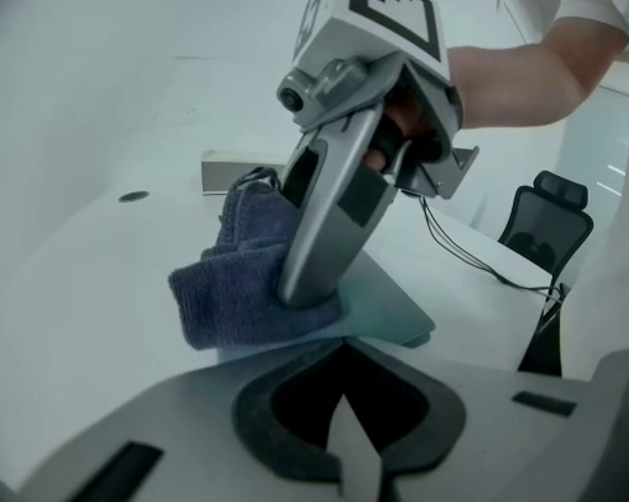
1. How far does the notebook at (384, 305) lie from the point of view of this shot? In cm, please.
It's roughly 13.4 cm from the lens.
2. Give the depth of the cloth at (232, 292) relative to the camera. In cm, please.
About 10.7 cm.
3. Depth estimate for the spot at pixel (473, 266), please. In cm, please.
It's roughly 23.8 cm from the lens.
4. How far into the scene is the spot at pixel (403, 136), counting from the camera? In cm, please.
About 10.0 cm.
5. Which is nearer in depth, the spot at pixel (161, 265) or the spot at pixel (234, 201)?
It looks like the spot at pixel (234, 201) is nearer.
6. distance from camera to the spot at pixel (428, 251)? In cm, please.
It's 26.3 cm away.
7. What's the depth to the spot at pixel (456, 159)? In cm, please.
Around 12.1 cm.
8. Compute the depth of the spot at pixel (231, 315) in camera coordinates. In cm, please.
Somewhere near 10.6 cm.
